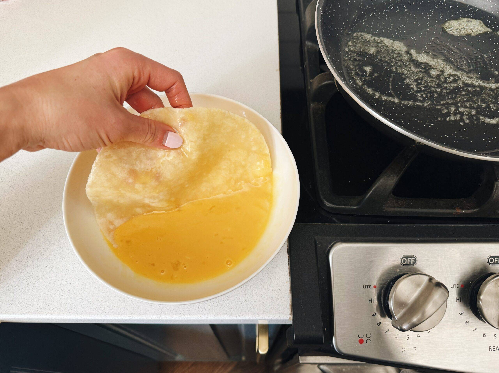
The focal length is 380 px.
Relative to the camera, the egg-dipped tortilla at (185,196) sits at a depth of 35.3 centimetres.
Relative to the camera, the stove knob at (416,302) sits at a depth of 28.0 centimetres.
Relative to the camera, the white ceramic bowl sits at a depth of 30.4 centimetres.
